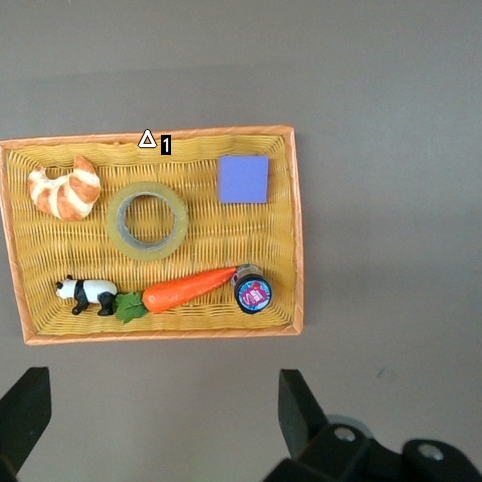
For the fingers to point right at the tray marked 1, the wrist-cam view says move up.
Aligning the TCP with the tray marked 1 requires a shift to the left.
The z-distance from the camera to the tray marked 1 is 50.6 cm.
